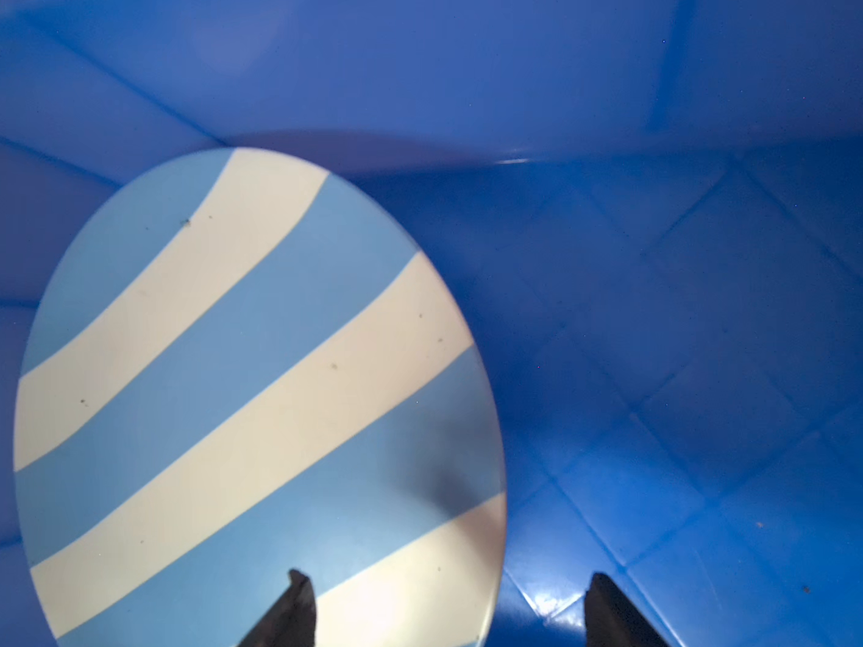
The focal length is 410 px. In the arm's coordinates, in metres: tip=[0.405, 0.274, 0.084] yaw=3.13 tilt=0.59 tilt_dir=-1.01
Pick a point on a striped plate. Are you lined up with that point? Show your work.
Striped plate: pixel (256, 422)
Where the gripper would land: (469, 562)
Offset right in the picture ≈ -0.074 m
Offset up in the picture ≈ 0.033 m
Picture right, in the arm's axes = (cos(yaw), sin(yaw)) = (cos(3.13), sin(3.13)) = (-1.000, 0.012)
Picture up, in the arm's axes = (-sin(yaw), cos(yaw)) = (-0.012, -1.000)
Move = offset right × picture right + offset up × picture up = -0.074 × (-1.000, 0.012) + 0.033 × (-0.012, -1.000) = (0.074, -0.034) m
Target = tip + move = (0.405, 0.274) + (0.074, -0.034) = (0.479, 0.240) m
Length of the move = √(0.074² + (-0.034)²) = 0.081 m
Lined up (within 0.02 m)? 0.081 ≥ 0.02, so no
